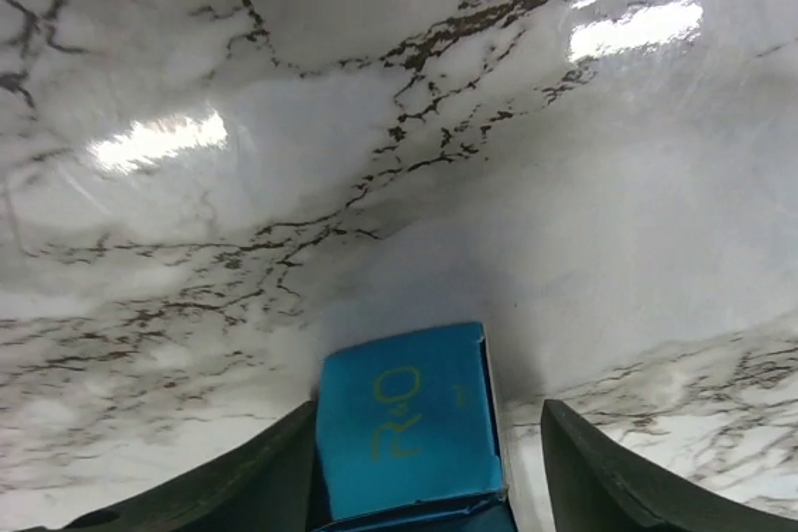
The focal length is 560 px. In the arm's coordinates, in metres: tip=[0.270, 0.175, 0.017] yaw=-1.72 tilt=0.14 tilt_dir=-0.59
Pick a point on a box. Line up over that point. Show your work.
Box: pixel (415, 528)
Spot straight below the gripper: (433, 414)
Gap right in the image ≈ -0.004 m
Gap up in the image ≈ 0.014 m, after correcting for the viewing angle (in raw pixels, the point is below the landing spot)
Image right, in the arm's axes = (cos(yaw), sin(yaw)) = (cos(-1.72), sin(-1.72)) = (-0.149, -0.989)
Image up, in the arm's axes = (-sin(yaw), cos(yaw)) = (0.989, -0.149)
Move = gap right × image right + gap up × image up = -0.004 × (-0.149, -0.989) + 0.014 × (0.989, -0.149) = (0.014, 0.002) m
Goal = tip + move = (0.270, 0.175) + (0.014, 0.002) = (0.284, 0.177) m
Length of the move = √(0.014² + 0.002²) = 0.014 m
Lined up to begin with (within 0.02 m)? 0.014 < 0.02, so yes
